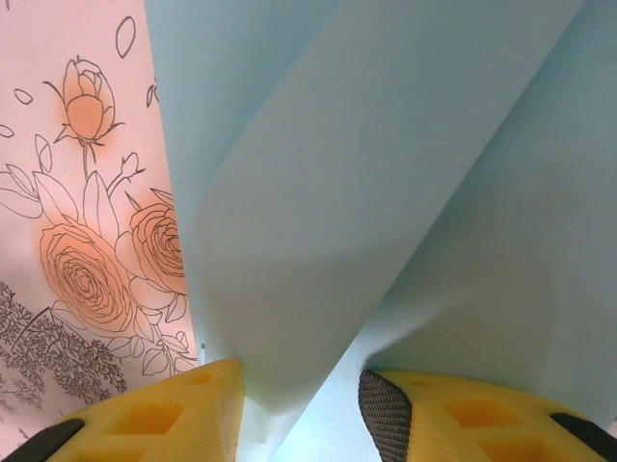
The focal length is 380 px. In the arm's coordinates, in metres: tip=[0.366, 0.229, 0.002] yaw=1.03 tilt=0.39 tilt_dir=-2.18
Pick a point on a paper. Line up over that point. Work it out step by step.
Paper: at (94, 320)
Going straight down, the gripper lands at: (316, 373)
Error right in the picture ≈ -0.079 m
Error up in the picture ≈ -0.006 m, after correcting for the viewing angle (in raw pixels, the point is above the landing spot)
Picture right, in the arm's axes = (cos(yaw), sin(yaw)) = (cos(1.03), sin(1.03)) = (0.515, 0.857)
Picture up, in the arm's axes = (-sin(yaw), cos(yaw)) = (-0.857, 0.515)
Move = error right * picture right + error up * picture up = -0.079 * (0.515, 0.857) + (-0.006) * (-0.857, 0.515) = (-0.036, -0.071) m
New position = tip + move = (0.366, 0.229) + (-0.036, -0.071) = (0.330, 0.158) m
Length of the move = sqrt((-0.036)^2 + (-0.071)^2) = 0.080 m
Lined up before moving (within 0.02 m)? 0.080 >= 0.02, so no
